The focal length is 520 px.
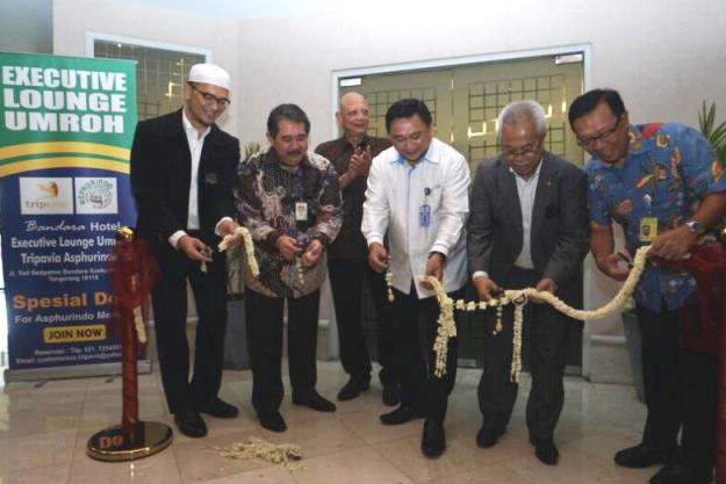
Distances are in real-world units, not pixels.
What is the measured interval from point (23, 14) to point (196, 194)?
3069 mm

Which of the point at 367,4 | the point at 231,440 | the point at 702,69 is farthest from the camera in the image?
the point at 367,4

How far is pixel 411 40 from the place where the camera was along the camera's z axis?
3.75m

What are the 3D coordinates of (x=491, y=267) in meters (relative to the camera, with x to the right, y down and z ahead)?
(0.56, 0.11, 2.27)

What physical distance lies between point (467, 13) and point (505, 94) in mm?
613

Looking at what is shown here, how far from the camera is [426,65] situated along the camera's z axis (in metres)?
3.74

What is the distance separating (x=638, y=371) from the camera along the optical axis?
2.98 m

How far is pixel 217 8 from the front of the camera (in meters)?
3.99

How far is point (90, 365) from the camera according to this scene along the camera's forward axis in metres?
3.51

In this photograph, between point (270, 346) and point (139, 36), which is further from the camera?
point (139, 36)

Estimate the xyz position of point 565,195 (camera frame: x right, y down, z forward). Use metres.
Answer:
(0.81, -0.19, 2.09)

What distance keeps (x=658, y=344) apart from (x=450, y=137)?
2181 millimetres

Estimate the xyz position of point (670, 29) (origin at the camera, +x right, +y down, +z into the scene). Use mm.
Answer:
(1847, -1276, 3132)

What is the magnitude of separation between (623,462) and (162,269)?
2.14 meters

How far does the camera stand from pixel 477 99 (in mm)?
3680

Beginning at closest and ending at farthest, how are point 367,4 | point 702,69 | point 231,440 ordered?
point 231,440 → point 702,69 → point 367,4

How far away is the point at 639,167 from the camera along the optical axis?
75.6 inches

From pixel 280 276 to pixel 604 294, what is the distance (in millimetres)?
2187

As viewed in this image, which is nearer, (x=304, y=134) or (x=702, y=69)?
(x=304, y=134)

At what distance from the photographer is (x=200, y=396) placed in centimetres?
259

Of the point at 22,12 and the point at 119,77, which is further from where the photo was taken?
the point at 22,12

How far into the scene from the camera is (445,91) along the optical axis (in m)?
3.76

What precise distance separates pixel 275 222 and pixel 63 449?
4.55ft
